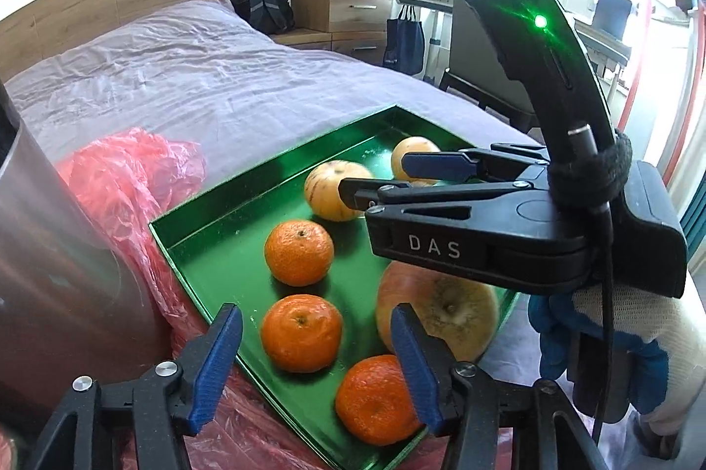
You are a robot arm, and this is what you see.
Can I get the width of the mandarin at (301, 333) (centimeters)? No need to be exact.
About 4 centimeters.

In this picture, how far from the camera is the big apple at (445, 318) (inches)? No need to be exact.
5 inches from the camera.

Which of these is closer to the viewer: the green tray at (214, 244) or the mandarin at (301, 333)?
the mandarin

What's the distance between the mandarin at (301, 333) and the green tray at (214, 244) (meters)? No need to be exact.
approx 0.11 meters

